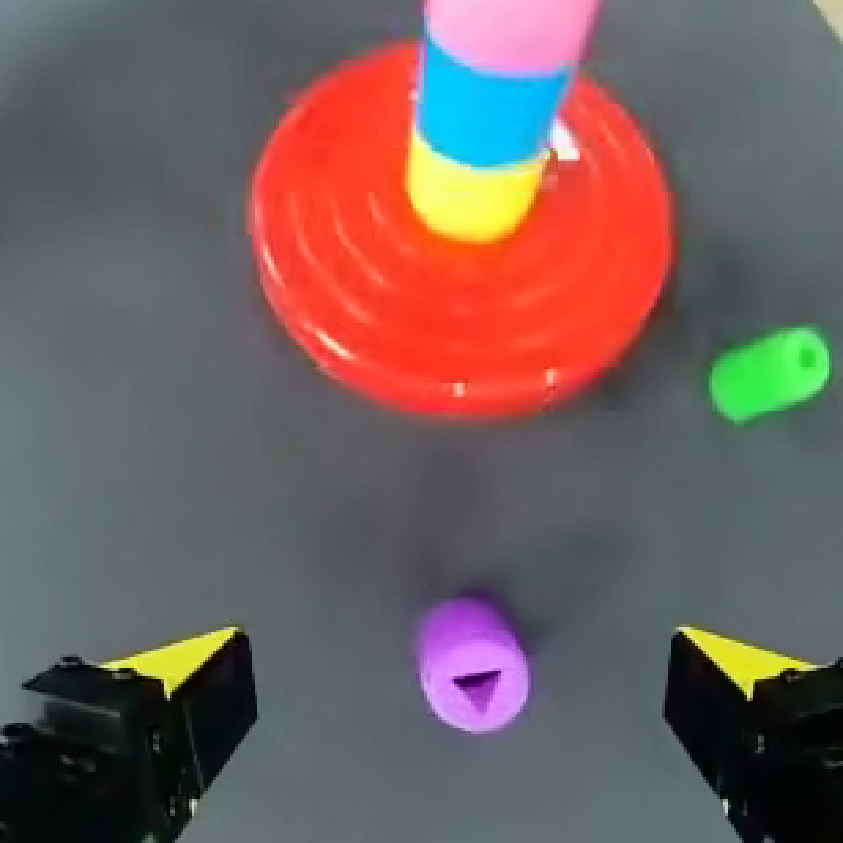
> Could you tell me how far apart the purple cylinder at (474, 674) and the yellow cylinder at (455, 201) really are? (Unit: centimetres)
The estimated distance from the yellow cylinder at (455, 201) to the purple cylinder at (474, 674) is 15 cm.
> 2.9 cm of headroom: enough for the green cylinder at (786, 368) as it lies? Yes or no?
No
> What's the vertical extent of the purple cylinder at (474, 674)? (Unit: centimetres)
The purple cylinder at (474, 674) rises 6 cm from the table.
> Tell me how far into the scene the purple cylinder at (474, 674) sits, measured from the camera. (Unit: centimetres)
In this image, the depth of the purple cylinder at (474, 674) is roughly 17 cm.
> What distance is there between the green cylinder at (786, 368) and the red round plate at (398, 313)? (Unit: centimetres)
The 3D distance between the green cylinder at (786, 368) and the red round plate at (398, 313) comes to 14 cm.
